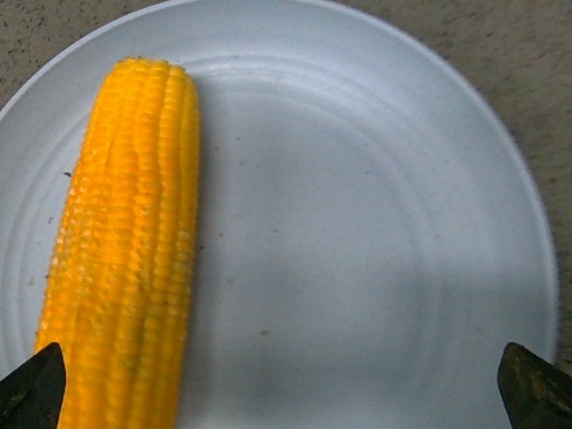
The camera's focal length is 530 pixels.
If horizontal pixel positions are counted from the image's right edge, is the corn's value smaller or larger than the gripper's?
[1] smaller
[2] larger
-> [2] larger
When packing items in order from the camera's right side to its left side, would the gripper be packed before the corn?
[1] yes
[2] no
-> [1] yes
